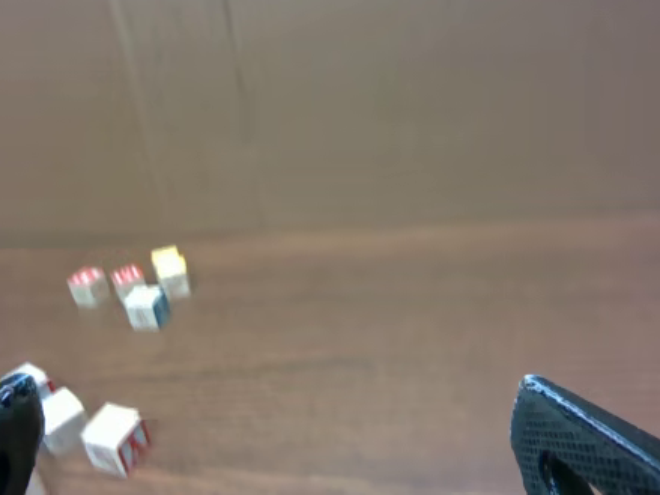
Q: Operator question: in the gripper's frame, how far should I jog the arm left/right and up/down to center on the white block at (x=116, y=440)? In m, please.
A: 0.107 meters to the left, 0.198 meters down
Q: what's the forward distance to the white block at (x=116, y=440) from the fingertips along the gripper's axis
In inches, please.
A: 6.5 inches
